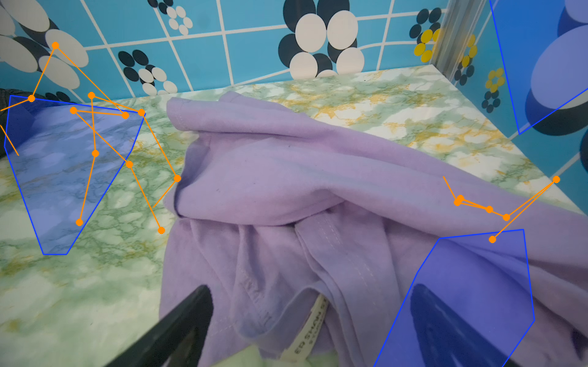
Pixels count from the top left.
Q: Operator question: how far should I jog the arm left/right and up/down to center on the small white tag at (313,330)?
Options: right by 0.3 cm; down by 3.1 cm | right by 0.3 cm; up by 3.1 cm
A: right by 0.3 cm; down by 3.1 cm
